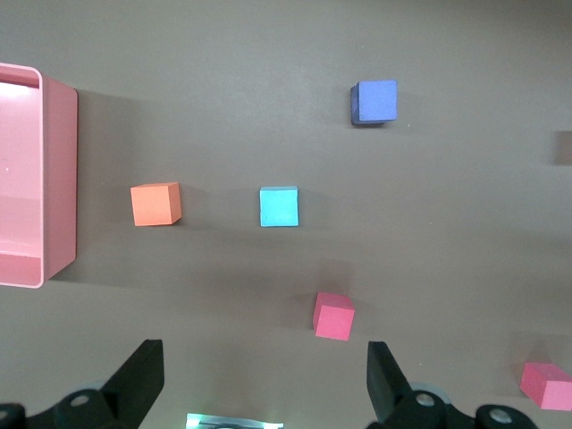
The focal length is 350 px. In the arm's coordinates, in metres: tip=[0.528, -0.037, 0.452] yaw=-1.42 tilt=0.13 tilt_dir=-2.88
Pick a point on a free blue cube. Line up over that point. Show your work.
Free blue cube: at (279, 200)
Spot straight below the gripper: (278, 204)
Error right in the image ≈ 0.001 m
Error up in the image ≈ 0.005 m
Image right, in the arm's axes = (cos(yaw), sin(yaw)) = (cos(-1.42), sin(-1.42)) = (0.150, -0.989)
Image up, in the arm's axes = (-sin(yaw), cos(yaw)) = (0.989, 0.150)
Move = error right * image right + error up * image up = 0.001 * (0.150, -0.989) + 0.005 * (0.989, 0.150) = (0.005, 0.000) m
New position = tip + move = (0.528, -0.037) + (0.005, 0.000) = (0.533, -0.037) m
Distance to move = sqrt(0.005^2 + 0.000^2) = 0.005 m
Lined up to begin with (within 0.02 m)? 0.005 < 0.02, so yes
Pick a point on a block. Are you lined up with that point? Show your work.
Block: at (155, 201)
Spot straight below the gripper: (278, 204)
Error right in the image ≈ -0.195 m
Error up in the image ≈ 0.009 m
Image right, in the arm's axes = (cos(yaw), sin(yaw)) = (cos(-1.42), sin(-1.42)) = (0.150, -0.989)
Image up, in the arm's axes = (-sin(yaw), cos(yaw)) = (0.989, 0.150)
Move = error right * image right + error up * image up = -0.195 * (0.150, -0.989) + 0.009 * (0.989, 0.150) = (-0.020, 0.194) m
New position = tip + move = (0.528, -0.037) + (-0.020, 0.194) = (0.508, 0.157) m
Distance to move = sqrt((-0.020)^2 + 0.194^2) = 0.195 m
Lined up (within 0.02 m)? 0.195 >= 0.02, so no
